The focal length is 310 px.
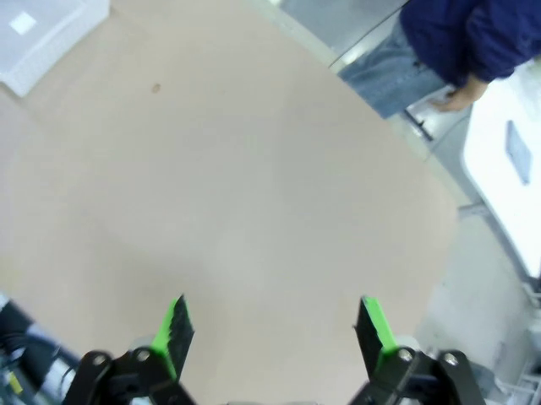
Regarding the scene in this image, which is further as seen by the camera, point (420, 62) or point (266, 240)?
point (420, 62)

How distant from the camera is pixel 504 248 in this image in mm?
1869

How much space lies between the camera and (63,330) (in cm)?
30.4

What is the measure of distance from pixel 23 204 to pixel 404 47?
88.7 cm

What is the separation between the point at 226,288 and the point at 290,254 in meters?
0.102

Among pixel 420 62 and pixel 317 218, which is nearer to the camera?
pixel 317 218

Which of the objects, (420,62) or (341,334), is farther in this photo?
(420,62)

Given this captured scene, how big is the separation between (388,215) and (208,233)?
0.306m

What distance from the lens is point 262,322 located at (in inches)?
15.81

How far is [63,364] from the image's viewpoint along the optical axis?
0.326m

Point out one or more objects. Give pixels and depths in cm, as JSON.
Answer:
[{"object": "table", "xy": [254, 186], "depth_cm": 42.1}]

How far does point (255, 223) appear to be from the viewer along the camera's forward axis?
0.415 metres

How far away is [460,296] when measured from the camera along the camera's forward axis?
1.609 metres

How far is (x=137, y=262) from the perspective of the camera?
13.89 inches

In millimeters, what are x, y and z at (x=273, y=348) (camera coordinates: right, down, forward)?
(2, 190, 403)

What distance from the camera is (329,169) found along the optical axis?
469 millimetres

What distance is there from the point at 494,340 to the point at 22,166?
270.3cm

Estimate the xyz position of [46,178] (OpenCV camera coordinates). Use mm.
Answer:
(-291, -45, 319)
